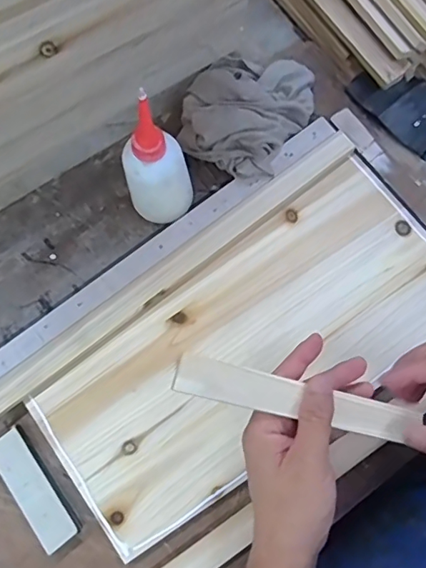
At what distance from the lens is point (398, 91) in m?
0.568

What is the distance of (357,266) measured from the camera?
0.499m

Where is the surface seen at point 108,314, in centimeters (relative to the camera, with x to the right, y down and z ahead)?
(-10.2, 3.0, 48.0)

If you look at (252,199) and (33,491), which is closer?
(33,491)

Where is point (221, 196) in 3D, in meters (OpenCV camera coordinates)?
(0.010, -0.091, 0.518)

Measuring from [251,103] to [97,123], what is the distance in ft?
0.584

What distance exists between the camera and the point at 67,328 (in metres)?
0.476

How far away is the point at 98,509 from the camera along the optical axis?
0.426 m

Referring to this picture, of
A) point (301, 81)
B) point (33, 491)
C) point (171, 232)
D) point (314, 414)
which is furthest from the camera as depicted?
point (301, 81)

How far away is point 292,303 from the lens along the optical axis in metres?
0.492

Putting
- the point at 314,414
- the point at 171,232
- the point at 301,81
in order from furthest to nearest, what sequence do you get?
the point at 301,81 > the point at 171,232 > the point at 314,414

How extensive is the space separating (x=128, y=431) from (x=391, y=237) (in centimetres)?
33.0

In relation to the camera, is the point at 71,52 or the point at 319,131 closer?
the point at 71,52

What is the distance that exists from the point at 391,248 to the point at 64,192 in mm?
354

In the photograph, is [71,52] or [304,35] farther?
[304,35]

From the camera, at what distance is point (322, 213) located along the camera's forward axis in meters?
0.515

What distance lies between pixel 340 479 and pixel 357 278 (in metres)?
0.199

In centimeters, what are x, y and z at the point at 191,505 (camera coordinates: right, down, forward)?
(-2.0, 19.9, 42.5)

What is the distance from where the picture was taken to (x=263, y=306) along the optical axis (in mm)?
491

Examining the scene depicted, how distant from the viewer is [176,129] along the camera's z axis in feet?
1.837

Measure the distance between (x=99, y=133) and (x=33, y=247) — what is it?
15.7 centimetres

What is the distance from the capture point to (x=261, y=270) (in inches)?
19.44

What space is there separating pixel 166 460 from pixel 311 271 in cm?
23.4
